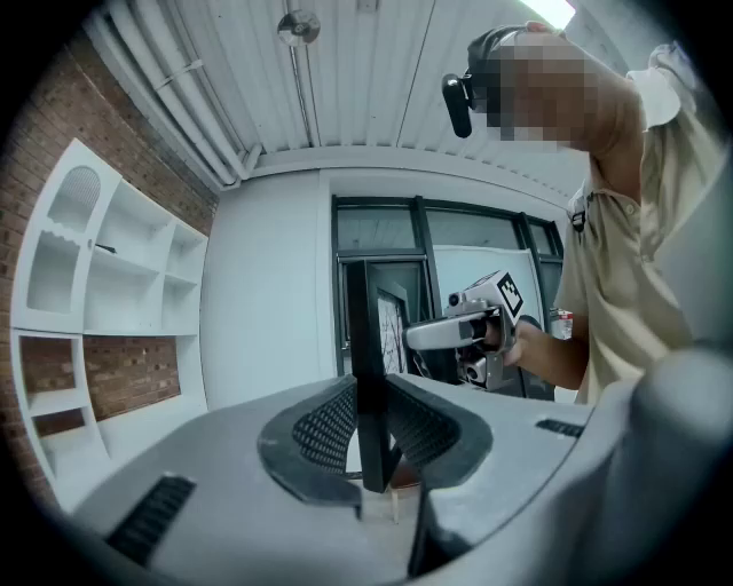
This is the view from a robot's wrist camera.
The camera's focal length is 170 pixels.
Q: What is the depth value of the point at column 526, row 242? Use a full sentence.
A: The estimated depth of the point at column 526, row 242 from the camera is 2.11 m.
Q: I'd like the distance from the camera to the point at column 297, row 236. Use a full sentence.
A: The camera's distance to the point at column 297, row 236 comes out to 1.36 m.
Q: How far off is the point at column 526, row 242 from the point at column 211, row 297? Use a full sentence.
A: Measured in 3D, the distance from the point at column 211, row 297 to the point at column 526, row 242 is 4.03 m.
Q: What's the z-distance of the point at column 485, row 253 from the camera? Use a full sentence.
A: The point at column 485, row 253 has a depth from the camera of 1.92 m.
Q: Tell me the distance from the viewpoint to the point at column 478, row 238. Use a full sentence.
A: The point at column 478, row 238 is at a depth of 2.07 m.
